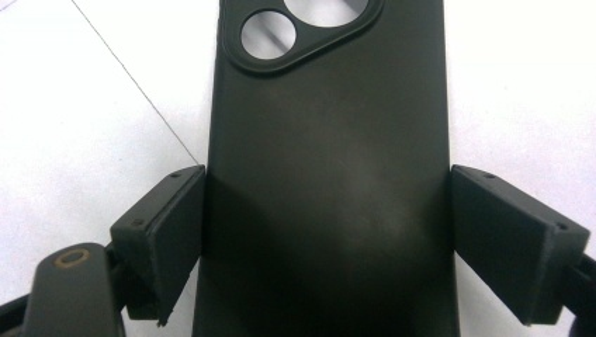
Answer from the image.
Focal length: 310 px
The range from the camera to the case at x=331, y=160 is 84 mm.
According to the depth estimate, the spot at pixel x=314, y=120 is 86 mm from the camera.
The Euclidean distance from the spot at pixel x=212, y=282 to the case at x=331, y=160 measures 46 mm.
